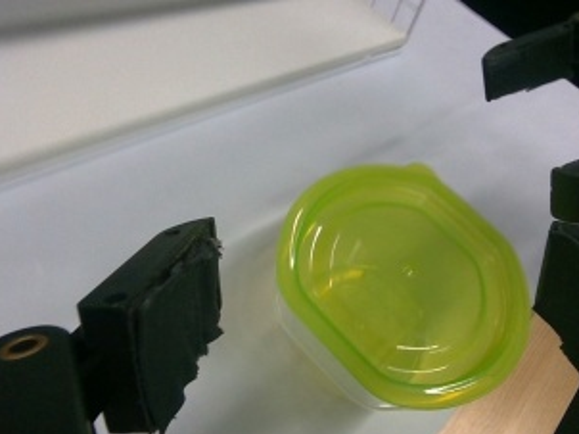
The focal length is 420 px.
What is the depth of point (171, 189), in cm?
22.5
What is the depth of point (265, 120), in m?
0.278
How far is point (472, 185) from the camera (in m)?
0.307
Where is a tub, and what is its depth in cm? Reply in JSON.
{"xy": [403, 283], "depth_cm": 16.6}
